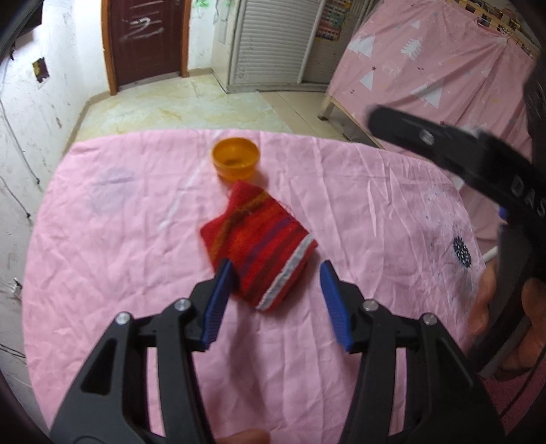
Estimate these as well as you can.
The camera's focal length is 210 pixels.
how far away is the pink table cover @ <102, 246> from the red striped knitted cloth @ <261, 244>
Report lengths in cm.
12.4

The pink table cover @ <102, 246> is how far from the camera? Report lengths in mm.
119

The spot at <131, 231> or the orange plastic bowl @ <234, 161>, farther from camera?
orange plastic bowl @ <234, 161>

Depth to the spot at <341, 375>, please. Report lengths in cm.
10.9

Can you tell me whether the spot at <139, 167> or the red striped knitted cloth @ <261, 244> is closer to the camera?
red striped knitted cloth @ <261, 244>

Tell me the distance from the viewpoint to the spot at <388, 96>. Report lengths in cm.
106.9

